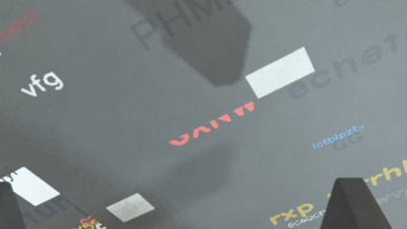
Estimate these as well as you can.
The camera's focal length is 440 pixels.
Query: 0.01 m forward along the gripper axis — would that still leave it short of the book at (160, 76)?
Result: yes
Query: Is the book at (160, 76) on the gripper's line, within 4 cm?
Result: yes
